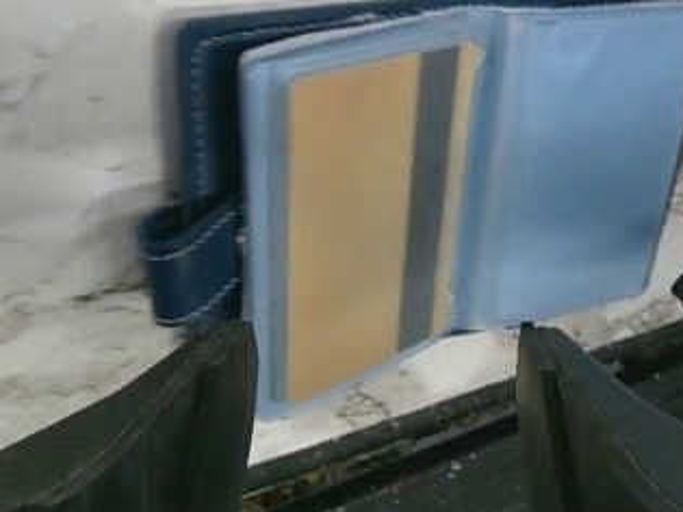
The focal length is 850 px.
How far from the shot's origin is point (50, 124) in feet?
0.546

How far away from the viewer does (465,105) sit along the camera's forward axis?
20.5cm

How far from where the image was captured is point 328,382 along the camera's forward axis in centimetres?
22.0

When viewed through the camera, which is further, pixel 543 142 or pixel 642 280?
pixel 642 280

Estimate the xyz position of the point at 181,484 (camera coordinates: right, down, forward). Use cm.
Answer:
(-1.9, 2.8, 10.7)

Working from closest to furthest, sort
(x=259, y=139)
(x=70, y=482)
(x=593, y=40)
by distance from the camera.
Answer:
1. (x=70, y=482)
2. (x=259, y=139)
3. (x=593, y=40)

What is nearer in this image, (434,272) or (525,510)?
(434,272)

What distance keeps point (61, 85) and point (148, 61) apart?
0.017 meters

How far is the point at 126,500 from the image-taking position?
90 millimetres

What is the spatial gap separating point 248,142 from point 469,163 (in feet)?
0.221

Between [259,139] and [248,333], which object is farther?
[259,139]

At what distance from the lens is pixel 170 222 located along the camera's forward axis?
0.187m

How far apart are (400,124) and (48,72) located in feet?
0.247

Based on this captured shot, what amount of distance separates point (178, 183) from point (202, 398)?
80 mm

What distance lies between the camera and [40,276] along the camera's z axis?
0.593ft

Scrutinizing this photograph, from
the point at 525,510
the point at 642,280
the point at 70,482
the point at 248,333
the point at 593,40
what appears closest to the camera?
the point at 70,482

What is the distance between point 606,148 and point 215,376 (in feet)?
0.464

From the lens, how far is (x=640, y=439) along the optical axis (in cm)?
8.9

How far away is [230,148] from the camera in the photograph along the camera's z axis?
18.0cm

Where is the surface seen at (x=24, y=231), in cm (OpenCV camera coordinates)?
(-6.2, -0.5, 17.4)

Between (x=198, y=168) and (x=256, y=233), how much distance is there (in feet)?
0.059

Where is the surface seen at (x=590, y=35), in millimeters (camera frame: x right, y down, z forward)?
(62, -55, 204)

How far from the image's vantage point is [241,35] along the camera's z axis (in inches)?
6.80
